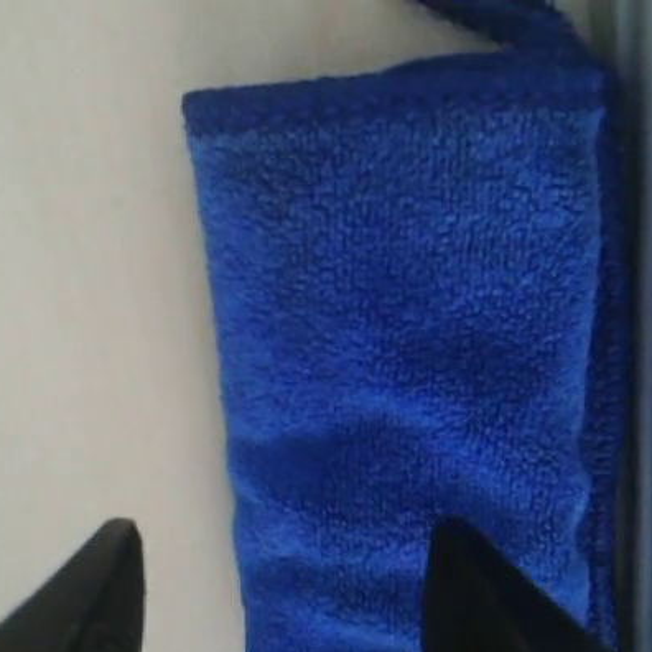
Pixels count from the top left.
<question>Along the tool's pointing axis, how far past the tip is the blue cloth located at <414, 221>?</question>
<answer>2.2 cm</answer>
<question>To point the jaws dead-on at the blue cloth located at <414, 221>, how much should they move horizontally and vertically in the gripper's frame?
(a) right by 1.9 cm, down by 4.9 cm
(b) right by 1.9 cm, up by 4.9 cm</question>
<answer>(b)</answer>
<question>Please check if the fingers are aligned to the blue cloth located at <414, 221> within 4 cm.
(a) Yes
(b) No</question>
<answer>(b)</answer>
